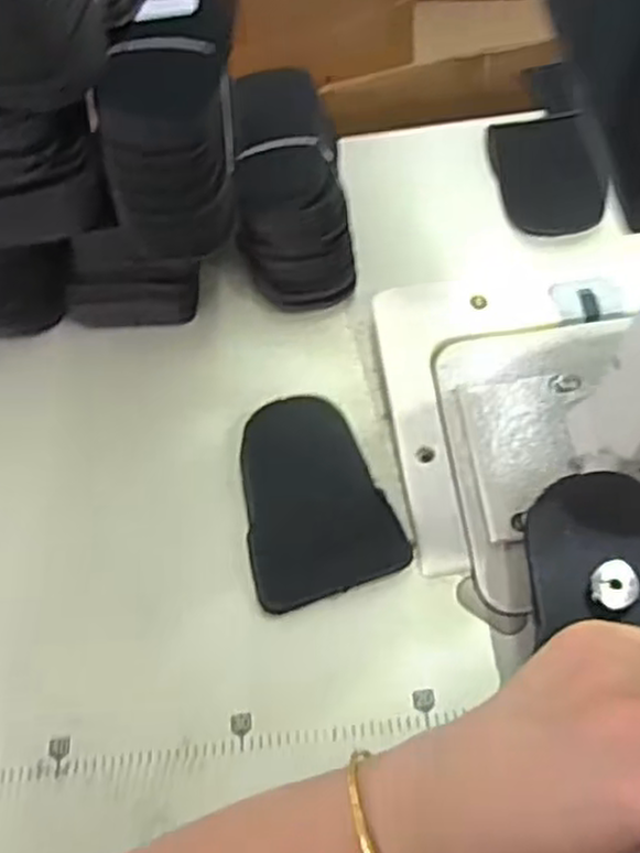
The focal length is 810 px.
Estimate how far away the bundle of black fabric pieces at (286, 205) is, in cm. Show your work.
Opposite edges: (269, 70), (304, 311)
True size ≈ 17.9 cm
Apparent size = sqrt((304 - 269)^2 + (311 - 70)^2) = 244 px
Distance = focal length * true size / apparent size = 810 * 17.9 / 244 = 59.4 cm
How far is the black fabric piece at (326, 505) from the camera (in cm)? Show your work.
Opposite edges: (271, 402), (342, 594)
True size ≈ 13.0 cm
Apparent size = sqrt((342 - 271)^2 + (594 - 402)^2) = 205 px
Distance = focal length * true size / apparent size = 810 * 13.0 / 205 = 51.4 cm
